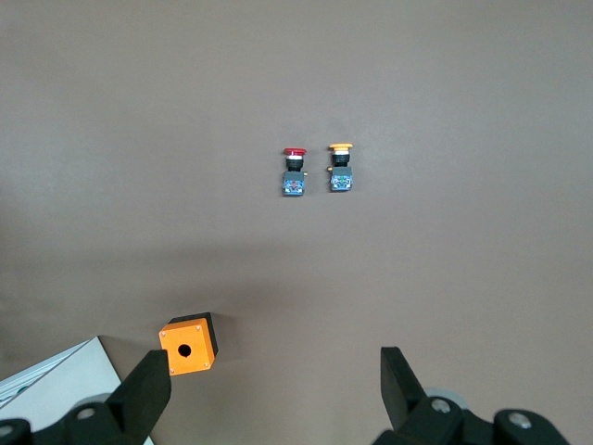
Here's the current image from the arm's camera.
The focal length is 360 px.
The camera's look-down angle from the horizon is 84°.
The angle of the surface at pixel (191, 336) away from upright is 88°.
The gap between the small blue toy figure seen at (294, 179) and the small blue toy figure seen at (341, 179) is 1.4 in.
